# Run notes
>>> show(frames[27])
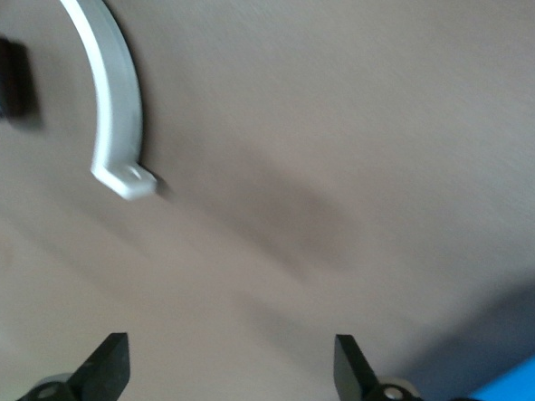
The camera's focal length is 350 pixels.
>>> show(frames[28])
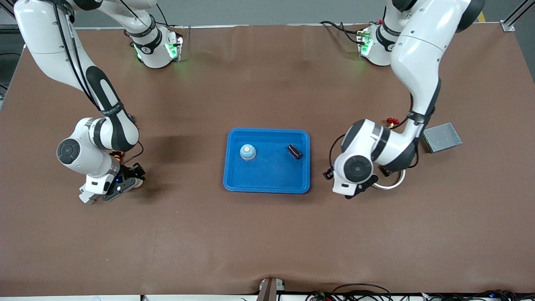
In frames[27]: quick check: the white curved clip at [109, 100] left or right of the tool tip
I'm going with left.
